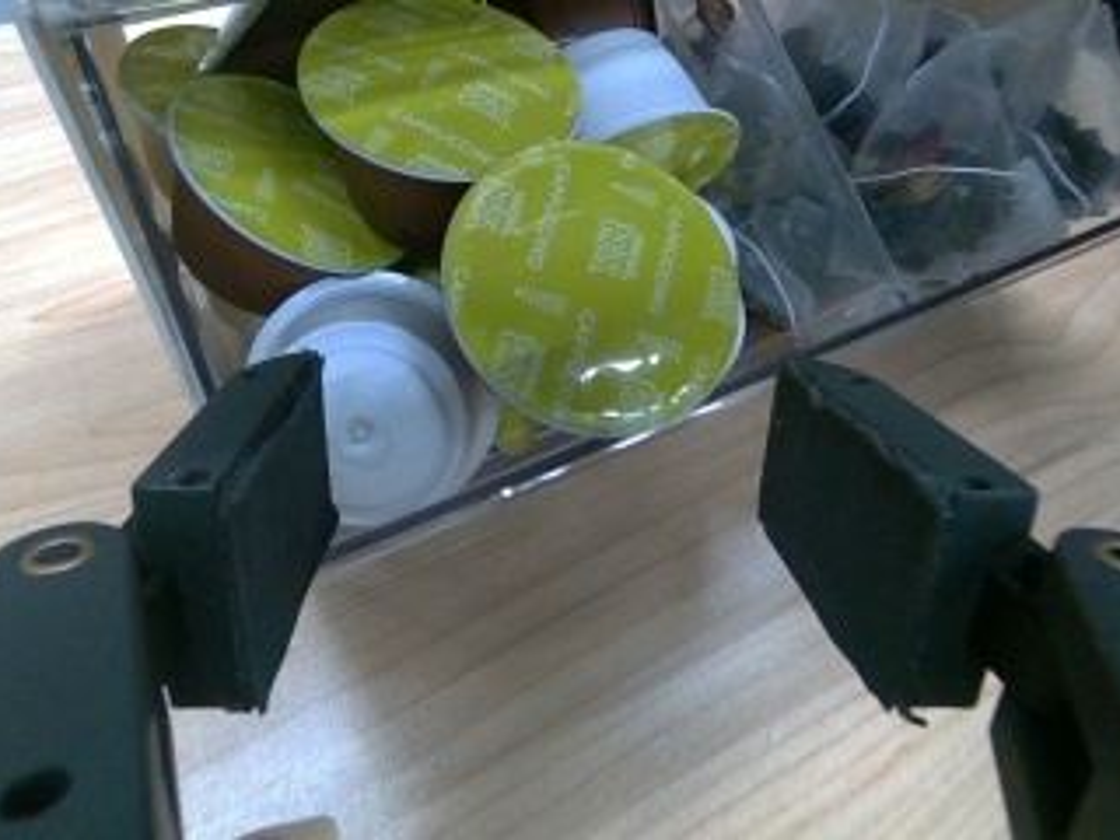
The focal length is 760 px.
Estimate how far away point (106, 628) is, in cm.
6.1
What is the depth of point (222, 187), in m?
0.139
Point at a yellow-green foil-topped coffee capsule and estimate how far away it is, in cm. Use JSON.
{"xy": [589, 274], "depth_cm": 12.7}
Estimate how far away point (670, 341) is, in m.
0.129
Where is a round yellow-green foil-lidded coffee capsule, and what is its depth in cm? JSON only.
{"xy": [435, 82], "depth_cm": 13.8}
